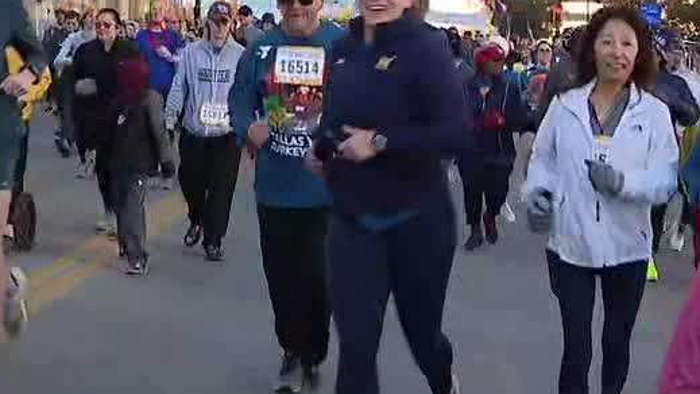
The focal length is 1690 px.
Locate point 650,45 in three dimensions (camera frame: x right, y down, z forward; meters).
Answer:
(1.17, -0.59, 6.78)

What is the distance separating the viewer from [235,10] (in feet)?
53.9

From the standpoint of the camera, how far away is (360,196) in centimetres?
599

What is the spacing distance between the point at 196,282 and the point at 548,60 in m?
15.3

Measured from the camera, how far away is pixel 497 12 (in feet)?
253

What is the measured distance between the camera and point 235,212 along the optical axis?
54.3 ft

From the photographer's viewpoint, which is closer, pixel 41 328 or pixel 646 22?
pixel 646 22

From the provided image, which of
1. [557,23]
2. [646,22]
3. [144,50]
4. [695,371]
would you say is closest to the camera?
[695,371]

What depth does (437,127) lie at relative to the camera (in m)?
5.99

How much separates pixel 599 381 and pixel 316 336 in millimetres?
1550

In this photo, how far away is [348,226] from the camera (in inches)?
237

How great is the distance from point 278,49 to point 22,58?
45.9 inches

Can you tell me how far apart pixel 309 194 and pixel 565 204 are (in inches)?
54.8

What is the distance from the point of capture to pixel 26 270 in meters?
11.9

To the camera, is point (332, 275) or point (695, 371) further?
point (332, 275)

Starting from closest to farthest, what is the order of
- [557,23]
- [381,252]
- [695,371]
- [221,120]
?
[695,371] < [381,252] < [221,120] < [557,23]

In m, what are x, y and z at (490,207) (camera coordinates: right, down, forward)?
(1.22, 0.09, 14.97)

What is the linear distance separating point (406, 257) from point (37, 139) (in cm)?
2257

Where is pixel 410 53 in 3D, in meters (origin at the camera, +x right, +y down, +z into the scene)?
(0.21, -0.51, 6.06)

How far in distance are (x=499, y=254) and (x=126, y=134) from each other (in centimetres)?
345

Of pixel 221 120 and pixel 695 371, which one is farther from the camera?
pixel 221 120

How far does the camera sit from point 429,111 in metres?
6.08

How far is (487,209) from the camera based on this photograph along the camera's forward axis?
14964 millimetres
